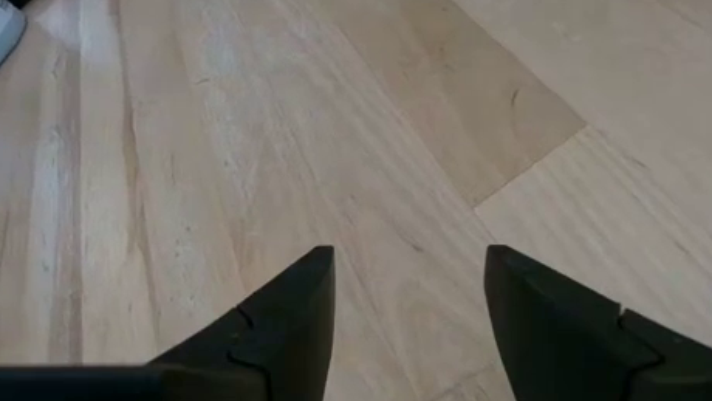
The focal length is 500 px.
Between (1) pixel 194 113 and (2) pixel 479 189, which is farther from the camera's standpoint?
(1) pixel 194 113

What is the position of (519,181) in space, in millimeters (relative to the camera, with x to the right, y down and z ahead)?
(54, -6, 166)

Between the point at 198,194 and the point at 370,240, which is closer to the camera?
the point at 370,240

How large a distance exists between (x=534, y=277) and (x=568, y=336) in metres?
0.017

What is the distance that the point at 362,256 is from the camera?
0.607 ft

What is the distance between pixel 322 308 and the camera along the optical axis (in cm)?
8.8

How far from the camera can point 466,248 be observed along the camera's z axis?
16.6cm

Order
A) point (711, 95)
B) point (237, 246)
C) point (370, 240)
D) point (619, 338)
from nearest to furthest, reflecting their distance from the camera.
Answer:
point (619, 338), point (711, 95), point (370, 240), point (237, 246)

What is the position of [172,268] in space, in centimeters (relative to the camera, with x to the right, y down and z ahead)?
(-8.5, 3.1, 23.5)

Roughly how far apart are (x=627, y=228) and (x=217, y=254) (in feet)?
0.531

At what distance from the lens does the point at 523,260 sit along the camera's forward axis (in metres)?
0.098

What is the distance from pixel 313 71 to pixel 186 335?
0.135m

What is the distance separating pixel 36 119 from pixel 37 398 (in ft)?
1.441

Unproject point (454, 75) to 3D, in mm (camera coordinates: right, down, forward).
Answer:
(40, -51, 201)

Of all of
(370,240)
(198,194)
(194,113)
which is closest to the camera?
(370,240)

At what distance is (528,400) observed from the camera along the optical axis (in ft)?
0.286

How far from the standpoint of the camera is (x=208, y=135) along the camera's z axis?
0.269 metres

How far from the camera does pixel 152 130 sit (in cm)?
30.1

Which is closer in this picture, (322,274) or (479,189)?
(322,274)

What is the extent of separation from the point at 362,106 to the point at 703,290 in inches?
5.58

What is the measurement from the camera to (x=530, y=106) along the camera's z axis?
0.580 feet

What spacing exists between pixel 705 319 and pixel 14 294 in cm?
33.4

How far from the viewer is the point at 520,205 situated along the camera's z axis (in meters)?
0.163
